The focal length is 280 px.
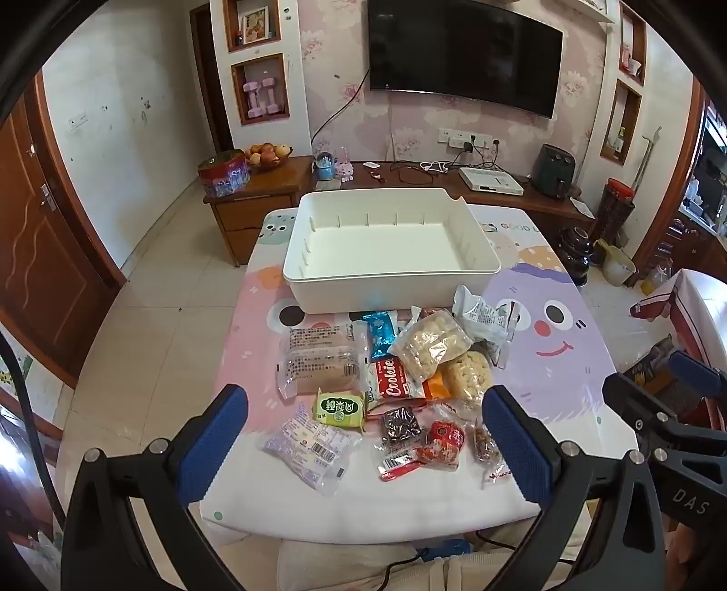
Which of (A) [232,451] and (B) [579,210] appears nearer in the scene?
(A) [232,451]

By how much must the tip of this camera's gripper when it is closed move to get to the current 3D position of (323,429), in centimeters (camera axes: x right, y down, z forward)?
(-4.1, 9.8, 15.4)

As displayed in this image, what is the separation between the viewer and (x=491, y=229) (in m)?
0.550

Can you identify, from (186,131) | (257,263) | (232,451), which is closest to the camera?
(232,451)

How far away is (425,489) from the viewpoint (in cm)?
25.9

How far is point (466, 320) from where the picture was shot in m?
0.349

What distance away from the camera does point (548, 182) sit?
121.4 centimetres

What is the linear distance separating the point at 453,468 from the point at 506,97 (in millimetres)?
1646

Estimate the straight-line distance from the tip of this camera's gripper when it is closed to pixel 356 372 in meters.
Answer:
0.208

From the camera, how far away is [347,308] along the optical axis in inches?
15.88

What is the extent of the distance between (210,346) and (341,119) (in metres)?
1.333

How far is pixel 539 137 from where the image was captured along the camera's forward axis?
1198 mm

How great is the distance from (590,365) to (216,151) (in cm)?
330.6

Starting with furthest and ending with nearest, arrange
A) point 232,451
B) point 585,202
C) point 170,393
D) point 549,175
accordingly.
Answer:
point 585,202, point 549,175, point 170,393, point 232,451

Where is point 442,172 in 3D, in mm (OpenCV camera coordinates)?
(448, -745, 1364)

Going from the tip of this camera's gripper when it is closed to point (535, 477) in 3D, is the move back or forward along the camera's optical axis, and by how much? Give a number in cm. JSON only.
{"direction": "back", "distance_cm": 7.1}

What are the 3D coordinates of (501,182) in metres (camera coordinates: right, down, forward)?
(0.743, -0.663, 1.242)

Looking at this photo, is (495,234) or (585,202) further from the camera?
(585,202)

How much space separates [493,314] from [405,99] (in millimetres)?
1376

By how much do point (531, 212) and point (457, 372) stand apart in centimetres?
132.0

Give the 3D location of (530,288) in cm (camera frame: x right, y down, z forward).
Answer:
(30.7, -3.6, 44.0)

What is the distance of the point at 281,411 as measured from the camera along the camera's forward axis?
326 mm

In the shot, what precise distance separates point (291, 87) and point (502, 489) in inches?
63.09

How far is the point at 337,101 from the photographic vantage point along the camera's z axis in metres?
1.177

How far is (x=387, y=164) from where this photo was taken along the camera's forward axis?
4.705ft

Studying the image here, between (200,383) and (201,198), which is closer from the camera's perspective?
(200,383)

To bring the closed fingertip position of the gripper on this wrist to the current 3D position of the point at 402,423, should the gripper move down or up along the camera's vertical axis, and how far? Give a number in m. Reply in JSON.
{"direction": "down", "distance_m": 0.101}
